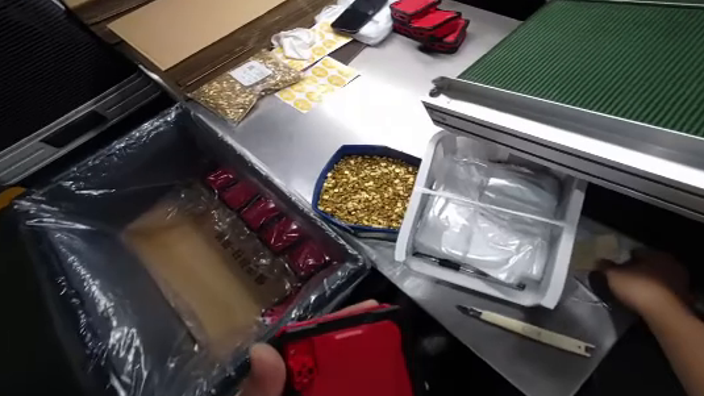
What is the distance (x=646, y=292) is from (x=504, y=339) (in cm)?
20.5

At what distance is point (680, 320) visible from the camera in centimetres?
44.9

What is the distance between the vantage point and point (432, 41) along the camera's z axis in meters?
0.775

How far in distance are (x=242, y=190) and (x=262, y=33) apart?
471 millimetres

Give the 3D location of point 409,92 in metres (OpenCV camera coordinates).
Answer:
(0.128, -0.302, 0.866)

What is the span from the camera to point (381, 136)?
85.6 cm

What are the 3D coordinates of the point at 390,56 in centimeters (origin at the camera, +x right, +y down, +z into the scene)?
(8.9, -41.5, 85.5)

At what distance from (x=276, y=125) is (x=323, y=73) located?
0.184 m

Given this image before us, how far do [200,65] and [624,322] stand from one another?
0.902 m

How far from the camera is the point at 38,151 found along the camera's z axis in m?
1.221

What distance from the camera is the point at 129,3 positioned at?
35.79 inches

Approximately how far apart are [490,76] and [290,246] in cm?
57.6

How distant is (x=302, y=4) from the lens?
0.827 meters

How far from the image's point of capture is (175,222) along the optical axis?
98.4cm

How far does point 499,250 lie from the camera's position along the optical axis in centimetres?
63.1

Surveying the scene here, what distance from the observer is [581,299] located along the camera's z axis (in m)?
0.634

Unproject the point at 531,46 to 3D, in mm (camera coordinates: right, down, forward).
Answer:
(277, -298, 568)
